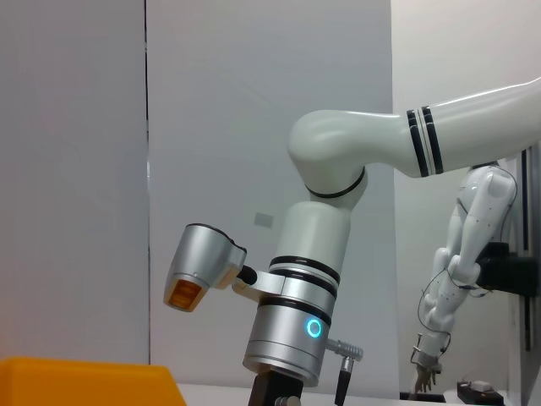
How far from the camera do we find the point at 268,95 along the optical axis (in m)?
0.83

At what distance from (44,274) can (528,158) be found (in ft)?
5.90

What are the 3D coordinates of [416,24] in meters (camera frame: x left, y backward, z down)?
(-0.772, -2.653, -0.927)

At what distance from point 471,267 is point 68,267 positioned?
1527 mm

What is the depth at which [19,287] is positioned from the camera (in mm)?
579

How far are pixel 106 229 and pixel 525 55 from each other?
2.47m

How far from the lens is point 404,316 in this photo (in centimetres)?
253.7

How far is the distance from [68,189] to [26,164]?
79mm

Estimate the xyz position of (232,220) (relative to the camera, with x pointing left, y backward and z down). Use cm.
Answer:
(5.3, -83.8, 2.4)

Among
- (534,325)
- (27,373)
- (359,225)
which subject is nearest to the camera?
(27,373)

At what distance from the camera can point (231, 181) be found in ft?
2.75

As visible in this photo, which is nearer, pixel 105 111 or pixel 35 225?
pixel 35 225

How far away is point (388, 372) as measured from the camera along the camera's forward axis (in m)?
0.78

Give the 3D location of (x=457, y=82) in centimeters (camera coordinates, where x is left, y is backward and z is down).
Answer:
(-96.5, -260.4, -61.7)

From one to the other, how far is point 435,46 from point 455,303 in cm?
139.4

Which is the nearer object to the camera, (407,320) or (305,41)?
(305,41)

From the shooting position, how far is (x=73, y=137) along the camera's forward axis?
67.9 cm

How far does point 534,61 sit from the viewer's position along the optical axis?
254.6cm

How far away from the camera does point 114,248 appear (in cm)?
77.1

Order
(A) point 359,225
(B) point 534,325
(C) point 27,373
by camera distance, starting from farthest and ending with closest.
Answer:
(B) point 534,325, (A) point 359,225, (C) point 27,373

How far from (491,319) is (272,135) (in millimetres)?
1991

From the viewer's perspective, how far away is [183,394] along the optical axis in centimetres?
79.3

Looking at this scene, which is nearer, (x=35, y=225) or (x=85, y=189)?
(x=35, y=225)
